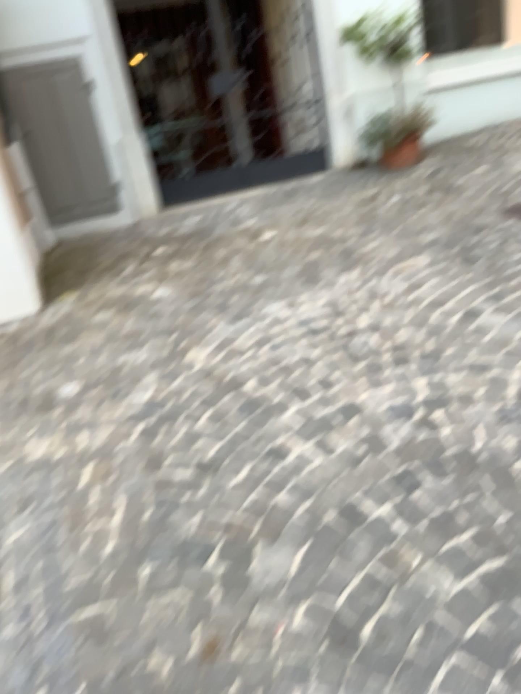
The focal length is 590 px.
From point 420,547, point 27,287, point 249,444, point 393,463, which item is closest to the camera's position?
point 420,547

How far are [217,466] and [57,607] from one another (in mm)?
682

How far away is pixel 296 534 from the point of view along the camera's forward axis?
5.76 ft

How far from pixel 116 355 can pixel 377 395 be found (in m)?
1.34

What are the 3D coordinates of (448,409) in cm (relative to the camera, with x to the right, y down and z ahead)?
(69, 25, 213)

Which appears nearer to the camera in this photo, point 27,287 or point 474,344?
point 474,344

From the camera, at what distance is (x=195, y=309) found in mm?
3297

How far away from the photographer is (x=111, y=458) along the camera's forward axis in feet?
7.19

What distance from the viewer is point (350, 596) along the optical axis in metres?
1.53

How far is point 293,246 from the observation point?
4039 mm

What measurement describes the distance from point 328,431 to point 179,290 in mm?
1737

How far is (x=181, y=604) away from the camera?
1.59 meters

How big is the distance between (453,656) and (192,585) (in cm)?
70

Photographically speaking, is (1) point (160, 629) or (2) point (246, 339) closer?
(1) point (160, 629)

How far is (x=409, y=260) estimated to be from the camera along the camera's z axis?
345cm

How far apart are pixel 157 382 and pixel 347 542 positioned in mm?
1242

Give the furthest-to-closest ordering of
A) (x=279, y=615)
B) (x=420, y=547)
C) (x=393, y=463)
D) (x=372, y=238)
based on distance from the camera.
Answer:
(x=372, y=238)
(x=393, y=463)
(x=420, y=547)
(x=279, y=615)

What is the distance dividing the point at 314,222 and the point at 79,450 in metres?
2.81

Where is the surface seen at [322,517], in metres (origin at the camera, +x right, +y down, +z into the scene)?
(0.20, 0.55, 1.80)

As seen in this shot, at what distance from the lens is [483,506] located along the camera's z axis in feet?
5.55

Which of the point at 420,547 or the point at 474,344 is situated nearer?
the point at 420,547

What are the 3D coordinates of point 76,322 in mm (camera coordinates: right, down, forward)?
(-1062, -98, 3395)

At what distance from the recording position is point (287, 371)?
2.56 m
